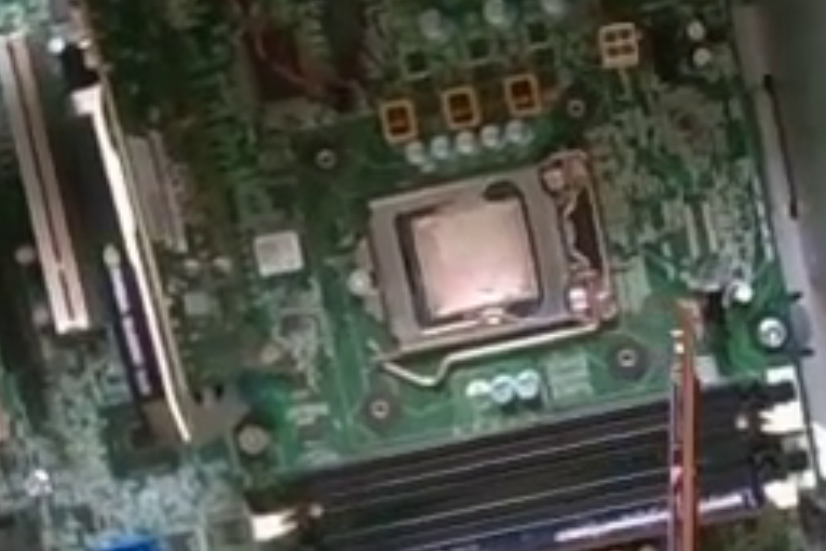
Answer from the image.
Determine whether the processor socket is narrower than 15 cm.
Yes.
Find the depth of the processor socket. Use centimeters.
37 cm.
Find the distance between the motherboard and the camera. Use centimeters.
38 cm.
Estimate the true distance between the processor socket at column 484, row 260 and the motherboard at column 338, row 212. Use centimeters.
5 cm.
